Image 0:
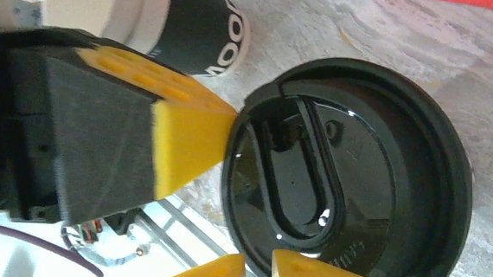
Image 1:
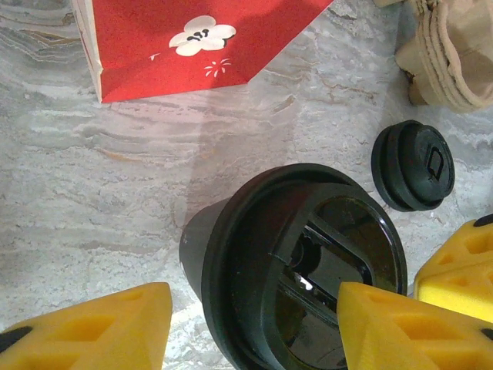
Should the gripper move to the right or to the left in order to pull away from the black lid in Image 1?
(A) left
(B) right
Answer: (A)
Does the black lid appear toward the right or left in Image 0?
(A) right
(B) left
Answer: (A)
